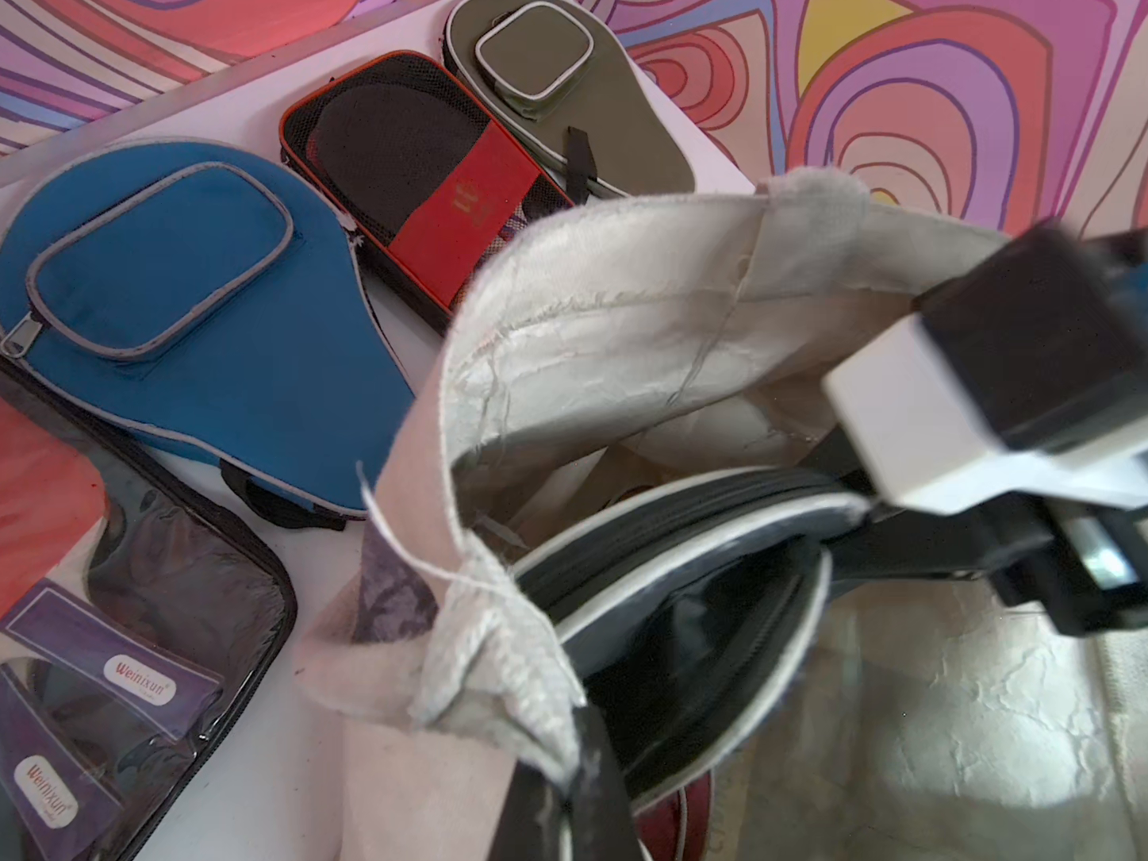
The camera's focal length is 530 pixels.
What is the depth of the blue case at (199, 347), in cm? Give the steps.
Physical size: about 19.8 cm
Edge pixels: (143, 440), (301, 180)
Size in the image = sqrt((301 - 143)^2 + (440 - 180)^2) = 304 px
Distance = focal length * physical size / size in the image = 530 * 19.8 / 304 = 34.5 cm
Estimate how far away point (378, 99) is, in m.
0.439
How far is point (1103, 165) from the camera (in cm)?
48.1
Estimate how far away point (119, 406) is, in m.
0.309
